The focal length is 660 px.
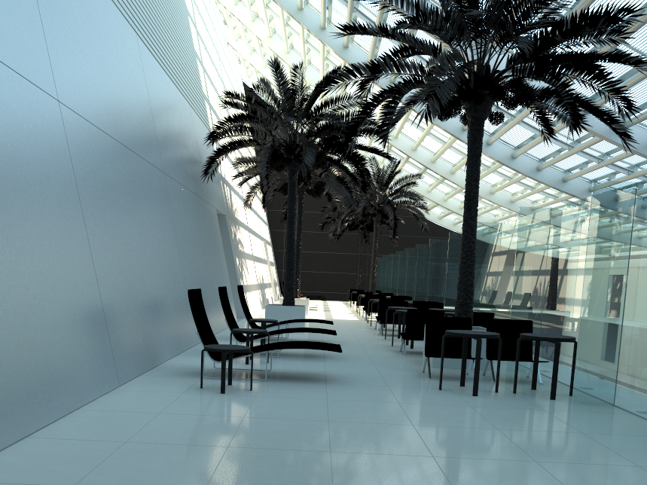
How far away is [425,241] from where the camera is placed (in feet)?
137

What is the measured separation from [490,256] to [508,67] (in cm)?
382

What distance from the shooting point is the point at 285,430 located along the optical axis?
570 cm

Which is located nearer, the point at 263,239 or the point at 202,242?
the point at 202,242

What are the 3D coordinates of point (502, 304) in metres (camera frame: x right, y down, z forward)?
(3.54, 1.24, 13.08)

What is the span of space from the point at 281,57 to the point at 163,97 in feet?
52.4

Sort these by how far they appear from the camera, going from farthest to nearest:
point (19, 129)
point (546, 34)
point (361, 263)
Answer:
point (361, 263), point (546, 34), point (19, 129)

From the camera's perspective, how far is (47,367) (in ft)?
18.8

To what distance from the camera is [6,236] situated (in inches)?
219

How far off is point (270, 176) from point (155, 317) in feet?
38.9

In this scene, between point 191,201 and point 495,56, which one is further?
point 495,56

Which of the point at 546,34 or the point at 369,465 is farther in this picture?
the point at 546,34

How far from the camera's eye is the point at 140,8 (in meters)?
13.8

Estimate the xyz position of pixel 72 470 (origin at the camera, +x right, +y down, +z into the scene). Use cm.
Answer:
(-171, 153, 424)

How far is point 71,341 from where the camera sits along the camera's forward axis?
640cm

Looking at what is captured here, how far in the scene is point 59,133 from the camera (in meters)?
7.48

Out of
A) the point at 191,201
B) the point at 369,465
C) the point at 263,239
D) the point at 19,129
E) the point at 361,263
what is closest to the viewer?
the point at 369,465

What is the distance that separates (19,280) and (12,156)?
1202mm

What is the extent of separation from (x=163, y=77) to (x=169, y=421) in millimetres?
10483

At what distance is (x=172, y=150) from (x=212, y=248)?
136 inches

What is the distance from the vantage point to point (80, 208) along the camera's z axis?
7.58 meters

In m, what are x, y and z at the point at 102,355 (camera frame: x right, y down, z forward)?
(-2.47, 1.25, 7.20)

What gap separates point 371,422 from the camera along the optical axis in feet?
20.3
